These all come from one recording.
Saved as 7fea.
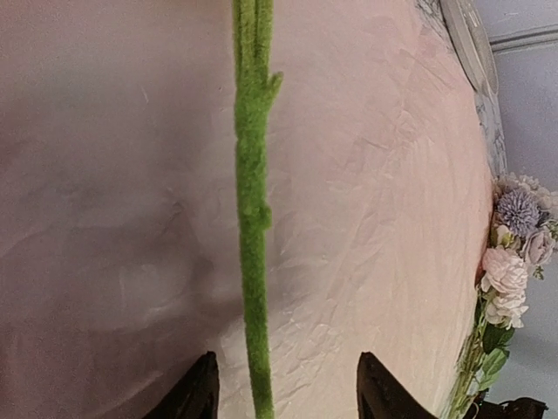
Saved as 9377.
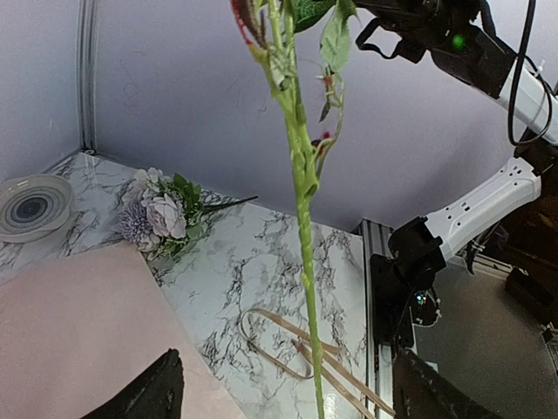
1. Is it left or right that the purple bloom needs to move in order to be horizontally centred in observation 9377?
Right.
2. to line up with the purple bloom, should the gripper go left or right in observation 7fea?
Right.
